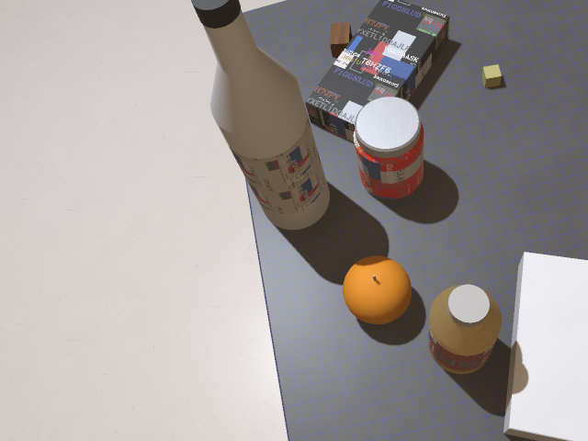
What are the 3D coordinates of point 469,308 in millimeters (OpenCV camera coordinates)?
(132, 66, 455)

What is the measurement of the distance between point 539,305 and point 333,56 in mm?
384

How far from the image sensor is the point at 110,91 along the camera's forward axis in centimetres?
167.7

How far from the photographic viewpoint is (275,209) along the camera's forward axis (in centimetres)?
61.3

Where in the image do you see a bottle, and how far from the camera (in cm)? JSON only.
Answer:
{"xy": [264, 120], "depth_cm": 47.9}

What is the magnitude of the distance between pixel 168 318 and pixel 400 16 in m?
0.896

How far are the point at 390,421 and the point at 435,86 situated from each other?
0.374 meters

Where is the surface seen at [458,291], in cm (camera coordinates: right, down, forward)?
(12.6, 5.4, 46.2)

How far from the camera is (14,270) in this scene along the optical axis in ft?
4.878

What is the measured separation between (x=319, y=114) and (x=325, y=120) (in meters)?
0.011

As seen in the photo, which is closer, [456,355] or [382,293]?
[456,355]

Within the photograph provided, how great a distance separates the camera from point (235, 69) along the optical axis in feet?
1.466

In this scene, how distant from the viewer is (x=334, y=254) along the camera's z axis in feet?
2.071

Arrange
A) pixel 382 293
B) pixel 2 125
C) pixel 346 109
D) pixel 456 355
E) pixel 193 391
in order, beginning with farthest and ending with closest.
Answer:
pixel 2 125
pixel 193 391
pixel 346 109
pixel 382 293
pixel 456 355

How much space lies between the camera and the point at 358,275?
1.827 ft

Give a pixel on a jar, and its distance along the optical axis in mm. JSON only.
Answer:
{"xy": [390, 147], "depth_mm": 557}

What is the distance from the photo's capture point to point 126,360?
1.332 m

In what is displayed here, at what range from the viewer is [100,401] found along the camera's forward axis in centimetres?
130.4

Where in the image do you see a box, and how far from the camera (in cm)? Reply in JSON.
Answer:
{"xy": [378, 63], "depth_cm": 67.4}

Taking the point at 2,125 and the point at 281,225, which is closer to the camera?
the point at 281,225
